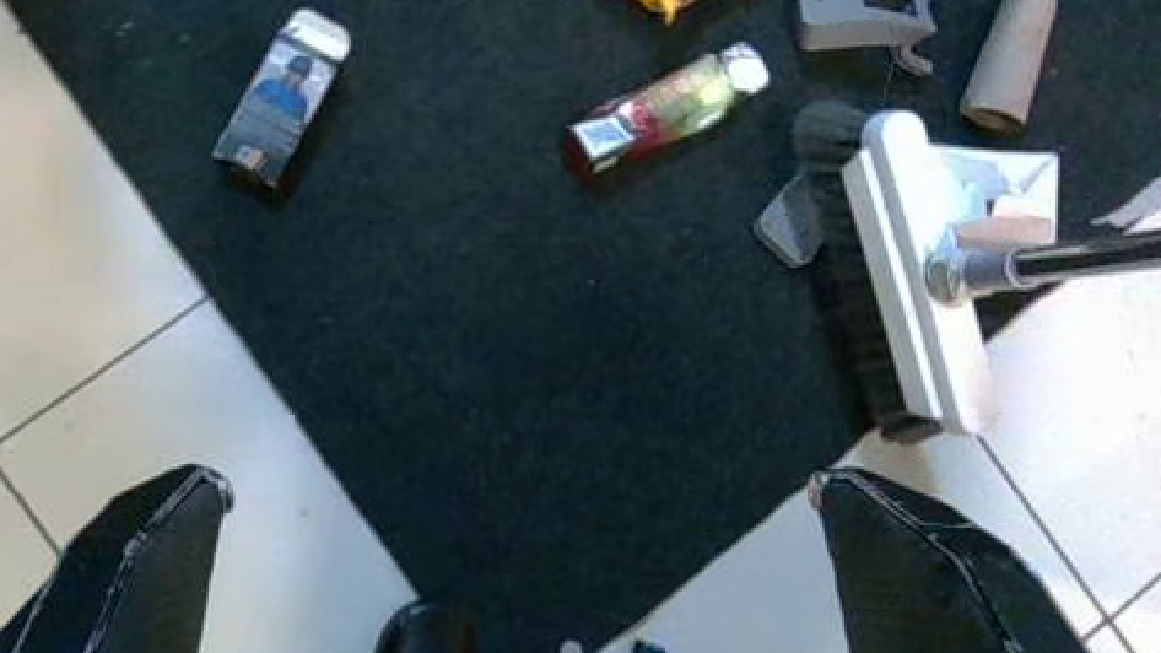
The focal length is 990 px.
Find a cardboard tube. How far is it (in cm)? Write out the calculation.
Position in the image: (1005, 60)
Endpoints: (982, 45), (1042, 65)
Size in pixels = sqrt((1042 - 982)^2 + (65 - 45)^2) = 63 px
Physical size: about 4.6 cm
Distance from the camera = focal length * physical size / size in pixels = 990 * 4.6 / 63 = 72.3 cm
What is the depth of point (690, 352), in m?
0.71
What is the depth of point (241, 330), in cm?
68.0
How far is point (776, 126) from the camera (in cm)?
73.2
